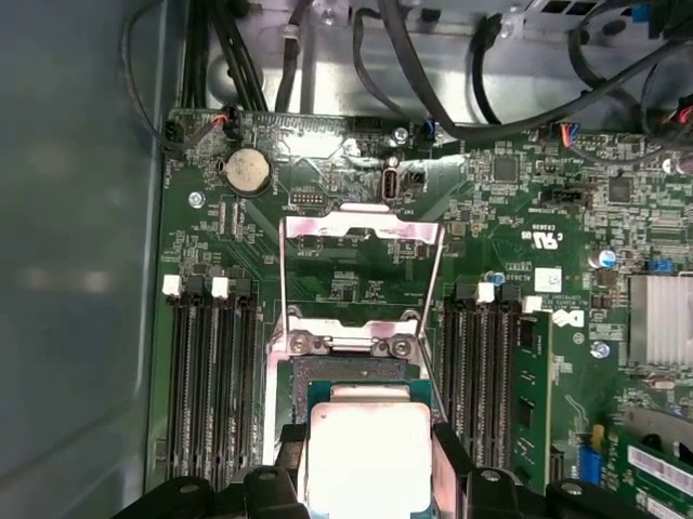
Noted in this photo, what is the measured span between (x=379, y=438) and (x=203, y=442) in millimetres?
91

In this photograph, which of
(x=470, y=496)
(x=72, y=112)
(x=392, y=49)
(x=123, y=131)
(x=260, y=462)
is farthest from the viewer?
(x=392, y=49)

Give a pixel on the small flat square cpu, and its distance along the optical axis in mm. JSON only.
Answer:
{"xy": [363, 453], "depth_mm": 146}

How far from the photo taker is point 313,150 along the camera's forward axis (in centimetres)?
20.4

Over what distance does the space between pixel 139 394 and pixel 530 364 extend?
0.559 feet

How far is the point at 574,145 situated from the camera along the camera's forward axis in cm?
19.5

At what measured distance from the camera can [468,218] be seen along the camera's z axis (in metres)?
0.205

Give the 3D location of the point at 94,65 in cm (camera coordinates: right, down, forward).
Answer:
(-8.4, -6.7, 14.3)

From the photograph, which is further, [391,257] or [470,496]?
[391,257]

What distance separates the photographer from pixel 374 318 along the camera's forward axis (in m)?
0.201

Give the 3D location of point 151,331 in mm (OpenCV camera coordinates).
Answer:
(-87, 31, 193)

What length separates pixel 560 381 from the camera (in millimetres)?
204

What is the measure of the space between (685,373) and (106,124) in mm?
277

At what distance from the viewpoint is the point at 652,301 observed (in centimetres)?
19.6

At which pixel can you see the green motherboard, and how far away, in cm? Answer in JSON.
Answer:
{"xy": [358, 162], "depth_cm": 20.5}

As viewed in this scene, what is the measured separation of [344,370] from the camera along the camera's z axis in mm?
192

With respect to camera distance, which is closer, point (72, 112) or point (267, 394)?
point (72, 112)

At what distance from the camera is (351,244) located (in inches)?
7.97

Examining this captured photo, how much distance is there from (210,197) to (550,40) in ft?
0.642
